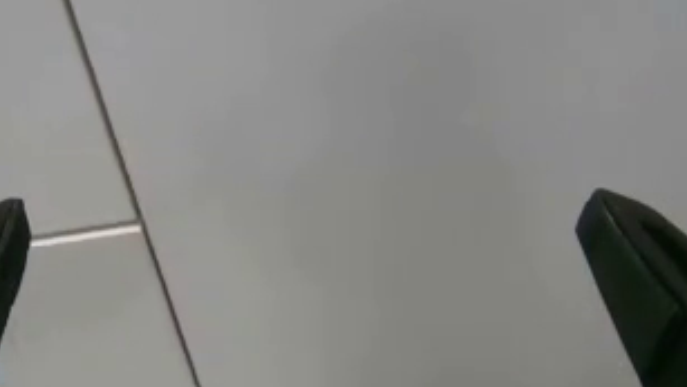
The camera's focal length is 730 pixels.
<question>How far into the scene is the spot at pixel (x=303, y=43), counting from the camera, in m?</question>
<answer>0.273</answer>
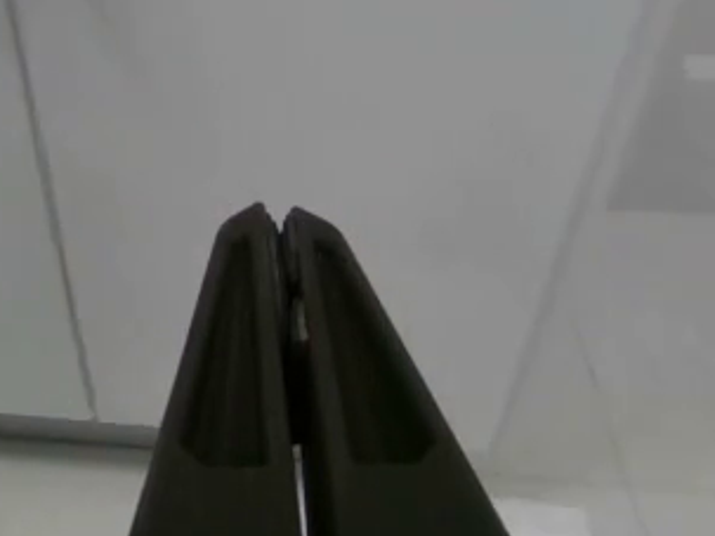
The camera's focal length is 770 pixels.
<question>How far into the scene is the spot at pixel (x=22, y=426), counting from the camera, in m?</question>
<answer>0.816</answer>
